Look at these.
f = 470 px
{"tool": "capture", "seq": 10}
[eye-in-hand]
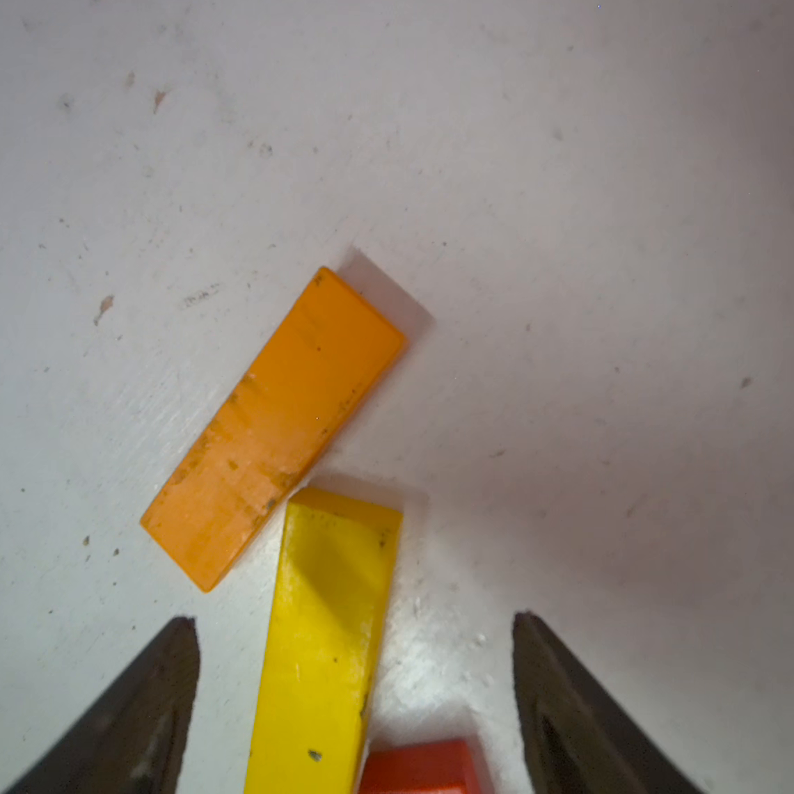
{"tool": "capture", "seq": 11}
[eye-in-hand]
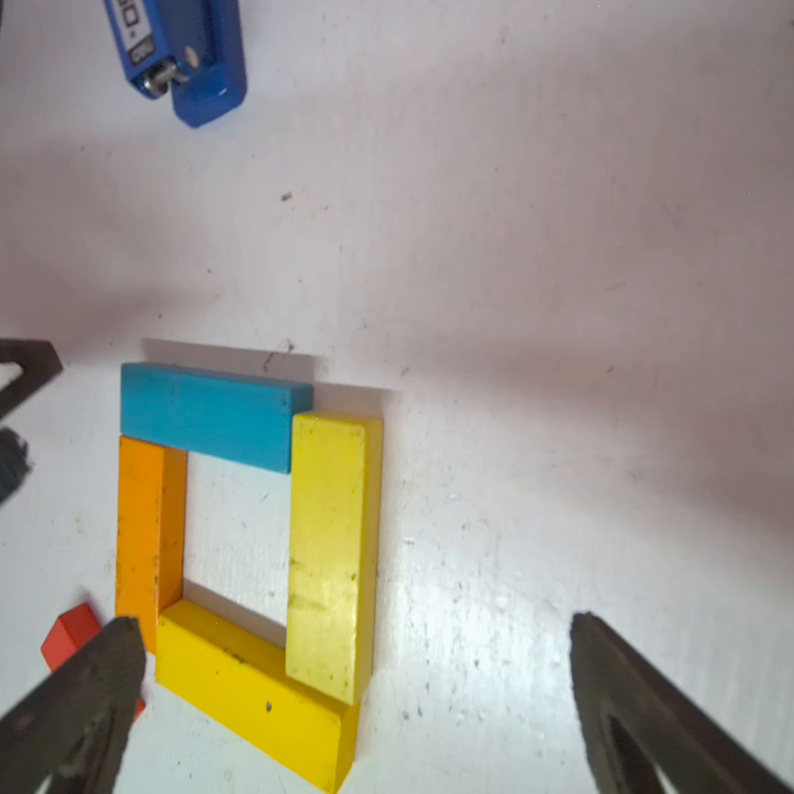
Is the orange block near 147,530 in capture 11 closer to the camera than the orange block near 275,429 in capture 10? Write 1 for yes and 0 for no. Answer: 0
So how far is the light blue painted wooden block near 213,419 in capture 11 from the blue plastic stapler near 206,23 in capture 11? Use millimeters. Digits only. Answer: 140
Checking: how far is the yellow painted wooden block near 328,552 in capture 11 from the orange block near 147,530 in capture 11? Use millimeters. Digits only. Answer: 93
